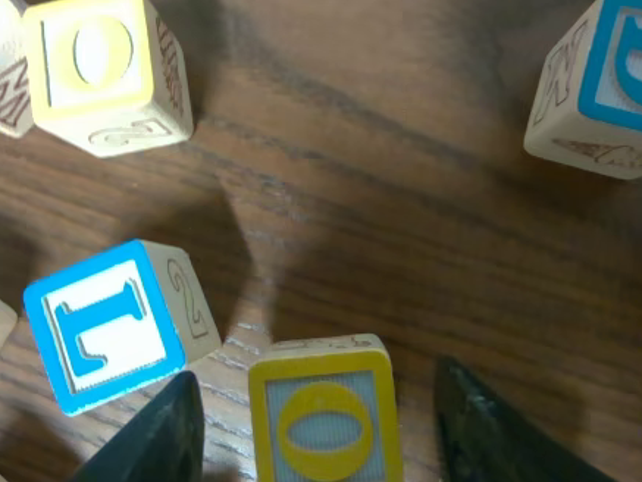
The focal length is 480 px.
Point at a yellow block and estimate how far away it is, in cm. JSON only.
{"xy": [319, 379], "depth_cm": 9.6}
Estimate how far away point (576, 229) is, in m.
0.125
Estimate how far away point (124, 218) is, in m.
0.136
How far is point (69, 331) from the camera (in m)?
0.102
